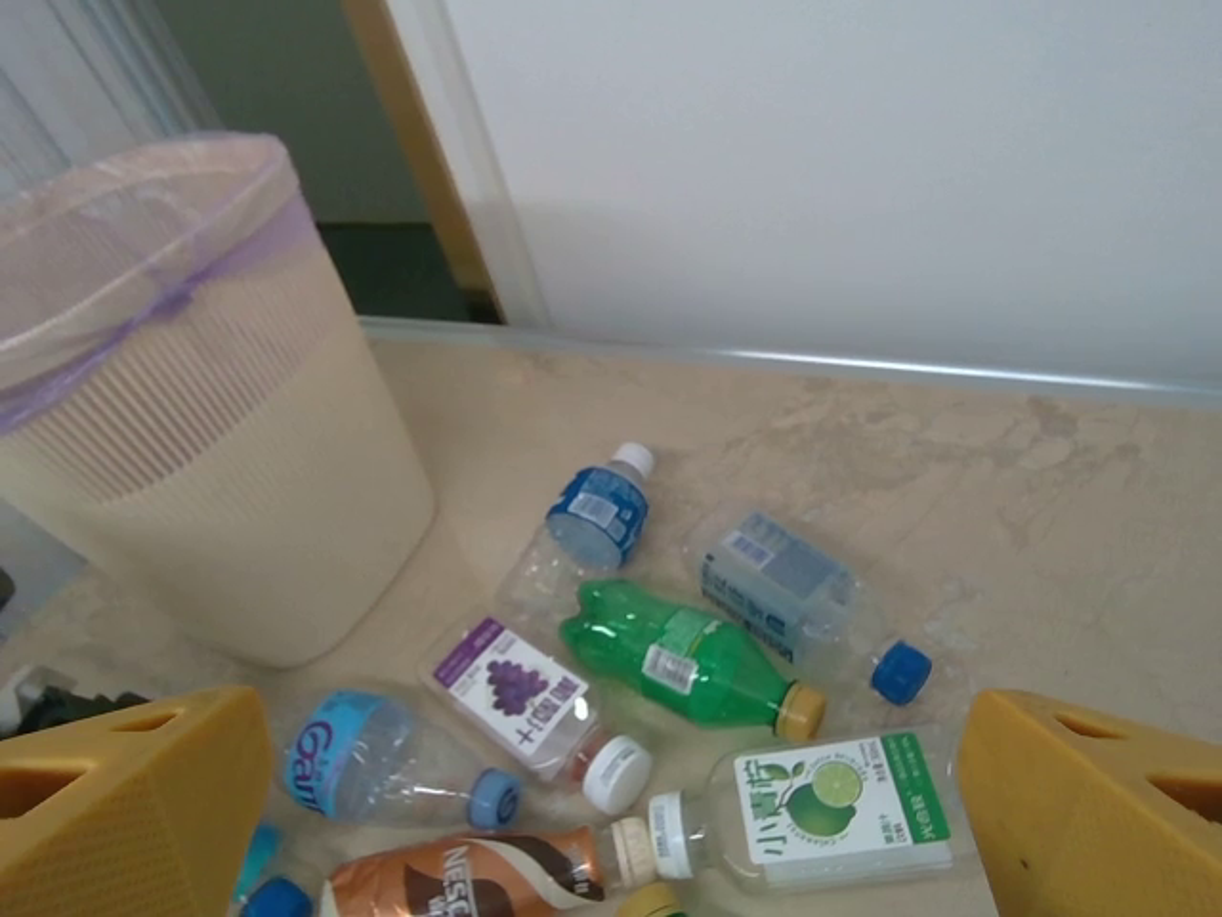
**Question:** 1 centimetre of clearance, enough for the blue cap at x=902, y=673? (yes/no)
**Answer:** No

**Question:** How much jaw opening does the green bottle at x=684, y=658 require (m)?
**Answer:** Roughly 0.056 metres.

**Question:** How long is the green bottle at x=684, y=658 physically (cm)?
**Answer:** close to 15.2 centimetres

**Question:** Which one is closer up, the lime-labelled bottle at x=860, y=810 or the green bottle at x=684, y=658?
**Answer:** That would be the lime-labelled bottle.

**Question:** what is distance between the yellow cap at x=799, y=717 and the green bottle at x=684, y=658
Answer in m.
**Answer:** They're about 0.067 metres apart.

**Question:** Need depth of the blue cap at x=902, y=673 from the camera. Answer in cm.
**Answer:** Approximately 40.4 centimetres.

